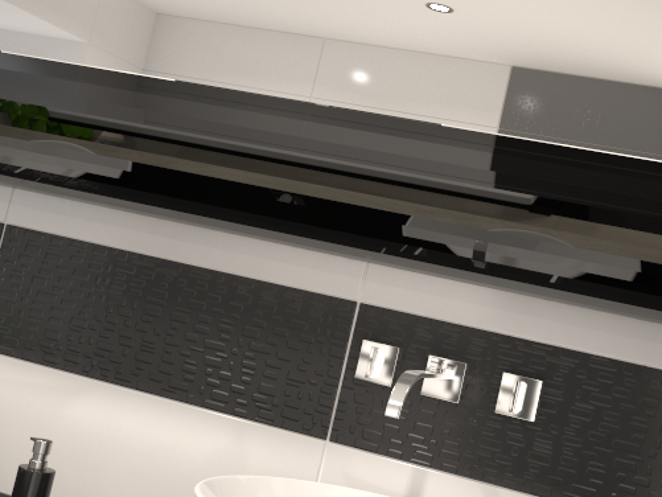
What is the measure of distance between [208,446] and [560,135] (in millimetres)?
985

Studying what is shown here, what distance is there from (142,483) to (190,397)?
0.20m

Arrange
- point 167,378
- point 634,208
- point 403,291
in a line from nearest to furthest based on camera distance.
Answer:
point 634,208 → point 403,291 → point 167,378

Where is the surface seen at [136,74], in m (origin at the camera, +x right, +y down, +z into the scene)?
(-0.37, -0.33, 2.28)

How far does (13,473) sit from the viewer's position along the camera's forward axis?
2582 mm

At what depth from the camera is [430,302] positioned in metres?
2.28

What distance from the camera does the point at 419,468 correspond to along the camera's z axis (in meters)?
2.25

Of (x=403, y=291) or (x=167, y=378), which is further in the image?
(x=167, y=378)

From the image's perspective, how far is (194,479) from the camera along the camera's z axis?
2.42 meters

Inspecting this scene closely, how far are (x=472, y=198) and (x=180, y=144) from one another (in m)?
0.59

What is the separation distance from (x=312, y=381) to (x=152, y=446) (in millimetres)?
374

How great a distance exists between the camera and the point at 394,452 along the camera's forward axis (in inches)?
89.4

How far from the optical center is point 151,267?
2519mm

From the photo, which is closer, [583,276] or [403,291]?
[583,276]

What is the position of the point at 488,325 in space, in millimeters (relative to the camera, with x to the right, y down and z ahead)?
(300, 148, 2227)

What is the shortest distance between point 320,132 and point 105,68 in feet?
1.56

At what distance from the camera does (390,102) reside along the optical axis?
2.08 m

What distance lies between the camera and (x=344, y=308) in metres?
2.34

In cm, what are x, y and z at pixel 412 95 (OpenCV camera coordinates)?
(14, -27, 206)

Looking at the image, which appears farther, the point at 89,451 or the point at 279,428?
the point at 89,451

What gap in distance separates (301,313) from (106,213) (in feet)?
1.68

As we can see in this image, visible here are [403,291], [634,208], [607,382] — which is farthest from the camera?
[403,291]

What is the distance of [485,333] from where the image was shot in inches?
87.7
